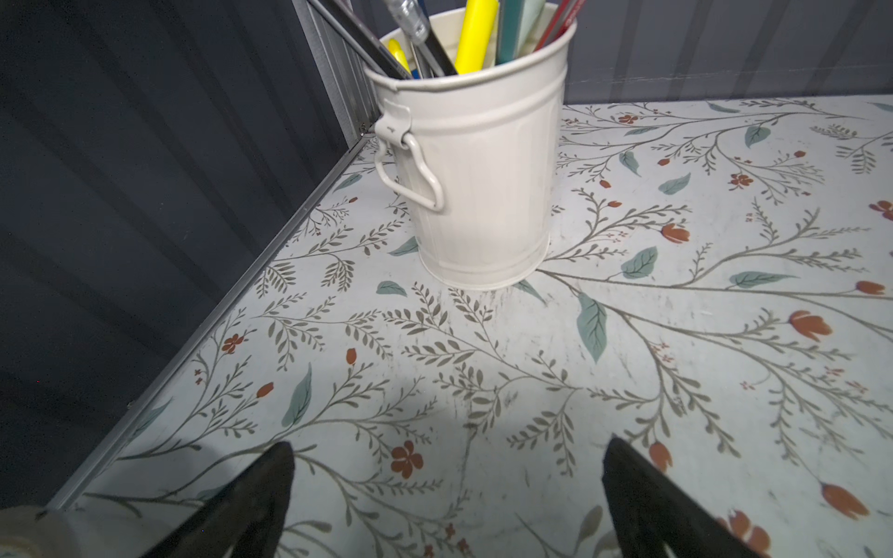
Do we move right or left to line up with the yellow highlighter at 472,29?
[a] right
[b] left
a
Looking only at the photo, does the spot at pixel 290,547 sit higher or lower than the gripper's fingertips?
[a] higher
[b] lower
b
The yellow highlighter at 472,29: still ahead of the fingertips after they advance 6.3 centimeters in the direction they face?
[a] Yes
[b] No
a
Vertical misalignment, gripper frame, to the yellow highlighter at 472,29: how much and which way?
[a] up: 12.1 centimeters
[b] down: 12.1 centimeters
a
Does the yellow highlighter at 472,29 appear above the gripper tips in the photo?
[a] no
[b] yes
b
